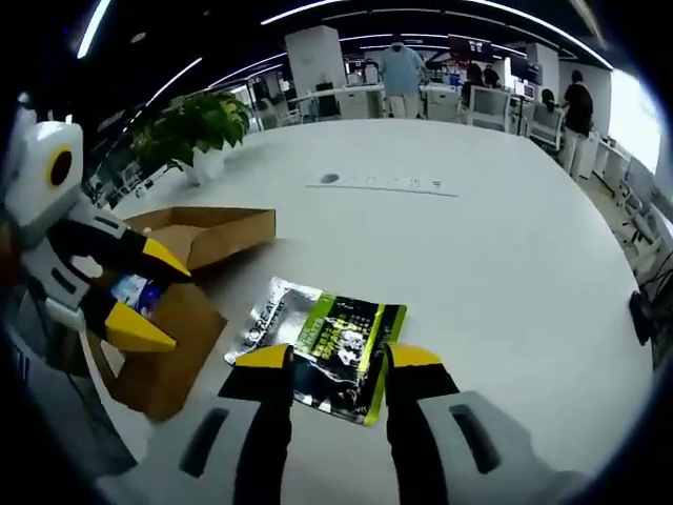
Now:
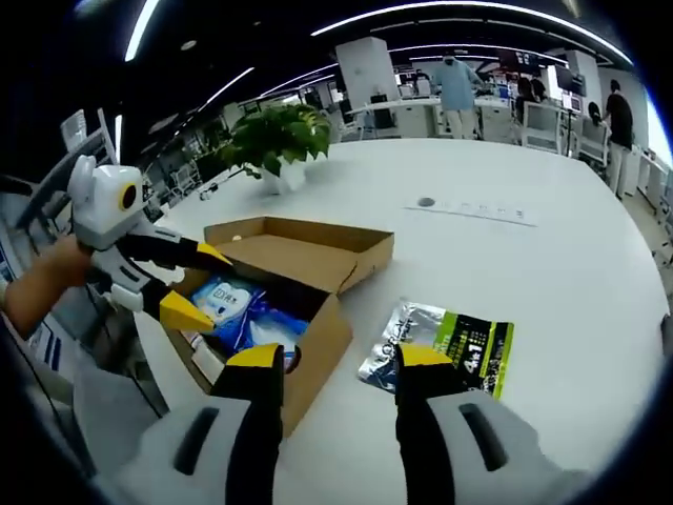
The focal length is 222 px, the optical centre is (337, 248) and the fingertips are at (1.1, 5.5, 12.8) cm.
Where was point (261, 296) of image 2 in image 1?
[151, 282]
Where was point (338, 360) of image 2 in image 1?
[211, 345]
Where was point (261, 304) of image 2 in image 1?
[149, 290]
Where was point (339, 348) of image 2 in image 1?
[210, 333]
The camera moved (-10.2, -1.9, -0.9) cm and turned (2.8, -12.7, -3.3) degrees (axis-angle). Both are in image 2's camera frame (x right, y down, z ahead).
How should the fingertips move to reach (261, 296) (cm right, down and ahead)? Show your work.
Match in image 1: (151, 282)
Lens distortion: too large to triangulate
Depth ≈ 27.9 cm
Right of the camera ≈ -10.2 cm
Down from the camera ≈ 6.4 cm
Offset = (right, down, depth) − fingertips = (-10.2, 6.4, 27.9) − (1.1, 5.5, 12.8) = (-11.3, 0.9, 15.1) cm
If I closed now, would that point be between the fingertips? no
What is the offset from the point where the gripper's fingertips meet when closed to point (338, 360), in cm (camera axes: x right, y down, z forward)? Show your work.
Match in image 1: (211, 345)
Lens distortion: too large to triangulate
Depth ≈ 23.3 cm
Right of the camera ≈ 0.1 cm
Down from the camera ≈ 12.9 cm
Offset = (right, down, depth) − fingertips = (0.1, 12.9, 23.3) − (1.1, 5.5, 12.8) = (-1.0, 7.4, 10.5) cm
If I closed now, would that point be between the fingertips? no
